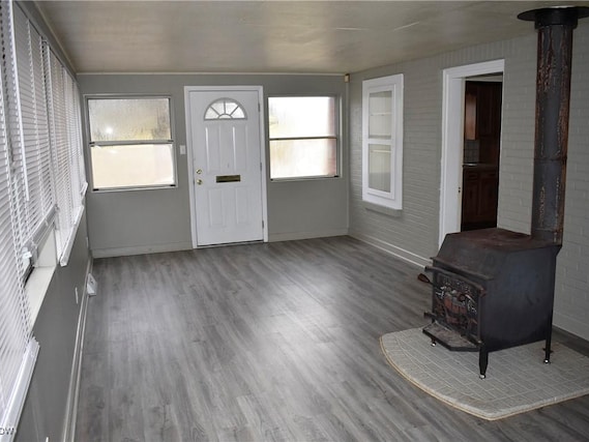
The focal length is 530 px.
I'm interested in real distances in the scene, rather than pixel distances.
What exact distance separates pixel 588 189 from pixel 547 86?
995mm

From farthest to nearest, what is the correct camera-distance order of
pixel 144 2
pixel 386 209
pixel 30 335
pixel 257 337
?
pixel 386 209 → pixel 257 337 → pixel 144 2 → pixel 30 335

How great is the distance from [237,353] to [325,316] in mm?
993

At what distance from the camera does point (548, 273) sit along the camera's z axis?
339cm

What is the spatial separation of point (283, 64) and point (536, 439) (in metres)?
4.61

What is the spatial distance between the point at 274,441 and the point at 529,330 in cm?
181

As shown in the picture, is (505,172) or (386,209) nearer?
(505,172)

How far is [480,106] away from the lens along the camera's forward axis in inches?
287

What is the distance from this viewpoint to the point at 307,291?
524cm

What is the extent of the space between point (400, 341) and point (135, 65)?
13.3ft

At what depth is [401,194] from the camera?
6.27 meters

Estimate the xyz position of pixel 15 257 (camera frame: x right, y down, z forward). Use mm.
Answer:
(-933, 121, 1757)

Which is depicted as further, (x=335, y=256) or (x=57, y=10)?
(x=335, y=256)

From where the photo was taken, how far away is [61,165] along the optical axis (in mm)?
3784

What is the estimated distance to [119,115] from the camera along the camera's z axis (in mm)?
6617

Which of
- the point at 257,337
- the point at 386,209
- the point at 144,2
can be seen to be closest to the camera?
the point at 144,2

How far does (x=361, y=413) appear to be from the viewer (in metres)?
3.01

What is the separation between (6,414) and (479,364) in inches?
109

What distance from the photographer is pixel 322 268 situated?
19.9 feet

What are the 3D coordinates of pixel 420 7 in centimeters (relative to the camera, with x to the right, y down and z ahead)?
(75, -127, 318)

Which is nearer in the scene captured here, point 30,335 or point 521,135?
point 30,335

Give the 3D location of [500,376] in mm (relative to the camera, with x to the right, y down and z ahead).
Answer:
(1306, 985, 3385)

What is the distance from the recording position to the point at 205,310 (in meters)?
4.75
